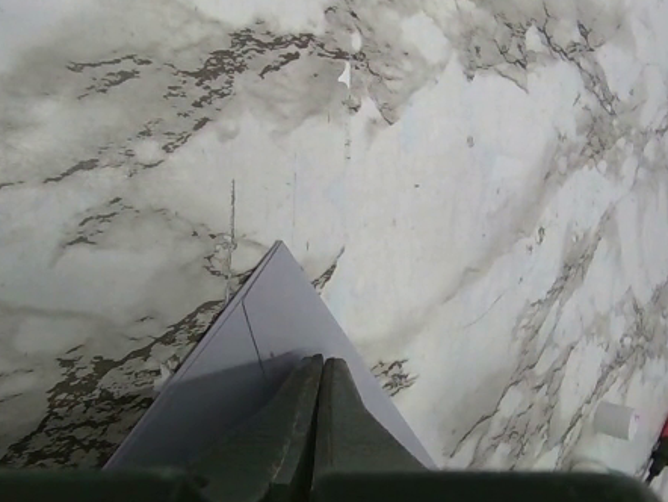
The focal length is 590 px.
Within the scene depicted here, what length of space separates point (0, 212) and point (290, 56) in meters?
0.07

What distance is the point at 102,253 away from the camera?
0.11 m

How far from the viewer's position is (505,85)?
217 mm

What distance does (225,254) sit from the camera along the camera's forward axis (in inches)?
5.09

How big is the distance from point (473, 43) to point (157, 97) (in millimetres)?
121

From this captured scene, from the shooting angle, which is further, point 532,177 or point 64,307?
point 532,177

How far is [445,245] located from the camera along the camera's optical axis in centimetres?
19.7

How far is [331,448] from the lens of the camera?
8.6 centimetres

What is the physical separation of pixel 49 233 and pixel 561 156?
22.4 cm

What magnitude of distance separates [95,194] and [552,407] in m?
0.26

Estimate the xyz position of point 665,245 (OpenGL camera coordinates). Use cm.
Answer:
(24.8, 0.4, -43.5)

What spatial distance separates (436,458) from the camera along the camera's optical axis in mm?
208

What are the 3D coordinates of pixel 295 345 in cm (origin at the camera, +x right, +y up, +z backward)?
(-1.0, -2.4, -14.7)

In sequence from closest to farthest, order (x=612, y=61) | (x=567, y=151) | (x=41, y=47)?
(x=41, y=47)
(x=567, y=151)
(x=612, y=61)

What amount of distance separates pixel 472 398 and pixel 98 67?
17.5 centimetres

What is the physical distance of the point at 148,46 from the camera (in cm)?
11.2

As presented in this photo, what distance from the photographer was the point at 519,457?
26.7 cm

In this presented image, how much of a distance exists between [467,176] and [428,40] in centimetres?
4.8

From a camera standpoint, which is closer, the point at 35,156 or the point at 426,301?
the point at 35,156

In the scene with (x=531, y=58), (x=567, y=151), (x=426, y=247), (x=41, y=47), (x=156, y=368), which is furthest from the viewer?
(x=567, y=151)

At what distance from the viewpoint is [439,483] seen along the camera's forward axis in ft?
0.11

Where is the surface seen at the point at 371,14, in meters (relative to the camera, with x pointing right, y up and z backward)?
(0.010, 0.061, -0.158)

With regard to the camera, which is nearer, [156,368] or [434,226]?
[156,368]
